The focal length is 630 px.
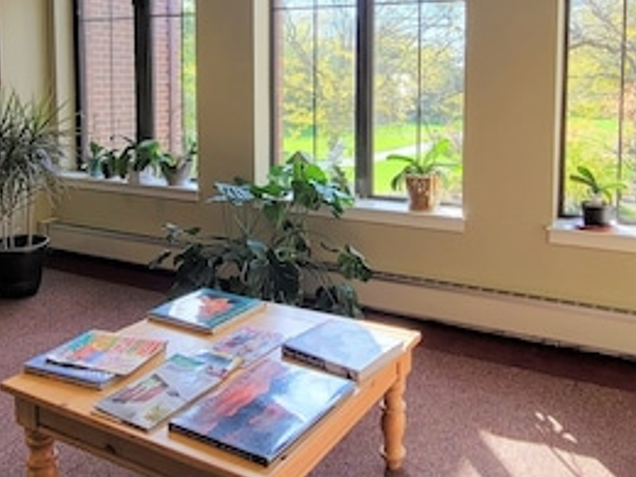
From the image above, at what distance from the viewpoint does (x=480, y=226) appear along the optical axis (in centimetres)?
323

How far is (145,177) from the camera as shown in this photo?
449cm

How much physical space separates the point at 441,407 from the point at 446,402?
5 centimetres

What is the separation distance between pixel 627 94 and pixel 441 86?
3.02ft

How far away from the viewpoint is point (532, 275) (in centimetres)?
315

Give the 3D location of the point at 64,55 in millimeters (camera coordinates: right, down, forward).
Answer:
(-1849, -1376, 4568)

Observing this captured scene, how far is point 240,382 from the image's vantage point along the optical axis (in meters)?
1.90

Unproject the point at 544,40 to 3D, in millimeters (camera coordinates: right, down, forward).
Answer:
(1082, -956, 2860)

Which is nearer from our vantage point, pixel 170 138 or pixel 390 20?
pixel 390 20

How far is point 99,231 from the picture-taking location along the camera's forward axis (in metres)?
4.69

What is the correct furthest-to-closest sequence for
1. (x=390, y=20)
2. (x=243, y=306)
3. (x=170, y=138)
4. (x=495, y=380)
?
(x=170, y=138), (x=390, y=20), (x=495, y=380), (x=243, y=306)

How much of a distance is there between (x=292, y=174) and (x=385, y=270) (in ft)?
2.41

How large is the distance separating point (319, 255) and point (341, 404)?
1903 millimetres

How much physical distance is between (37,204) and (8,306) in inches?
45.2

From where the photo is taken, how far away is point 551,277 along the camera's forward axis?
10.2 ft

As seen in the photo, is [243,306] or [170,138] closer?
[243,306]

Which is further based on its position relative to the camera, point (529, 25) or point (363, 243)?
point (363, 243)

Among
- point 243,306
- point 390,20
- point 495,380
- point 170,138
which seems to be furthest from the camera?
point 170,138

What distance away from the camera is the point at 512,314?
3228 millimetres

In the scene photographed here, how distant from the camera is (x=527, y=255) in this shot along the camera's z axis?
314cm

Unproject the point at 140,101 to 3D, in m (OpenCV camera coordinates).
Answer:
(-1.25, -1.00, 4.44)

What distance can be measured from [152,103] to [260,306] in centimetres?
248

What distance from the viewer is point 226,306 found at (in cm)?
242
